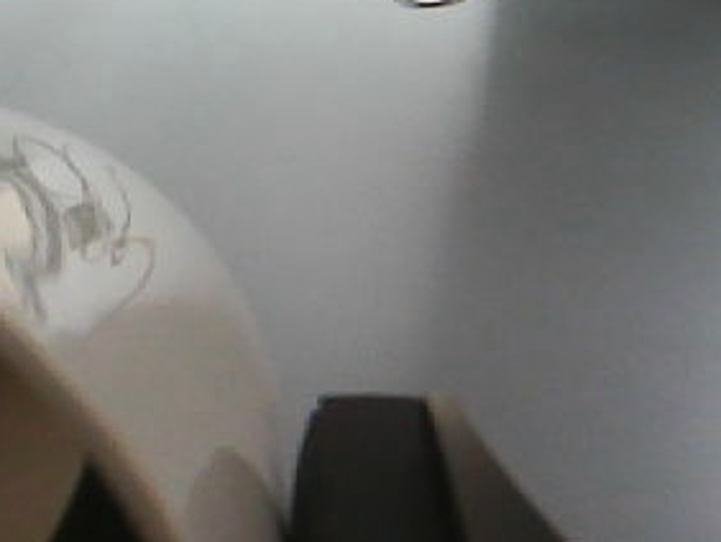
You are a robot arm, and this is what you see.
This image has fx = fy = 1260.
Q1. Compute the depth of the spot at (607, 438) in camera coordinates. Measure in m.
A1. 1.544 m.

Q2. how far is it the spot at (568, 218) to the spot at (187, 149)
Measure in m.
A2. 0.604 m.

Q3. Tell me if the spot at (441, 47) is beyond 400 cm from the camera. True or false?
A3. False.

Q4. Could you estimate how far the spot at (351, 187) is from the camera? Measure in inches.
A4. 75.8 in.

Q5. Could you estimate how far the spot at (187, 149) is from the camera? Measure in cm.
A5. 199.4 cm.

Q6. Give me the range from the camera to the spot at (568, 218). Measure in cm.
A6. 187.9 cm.

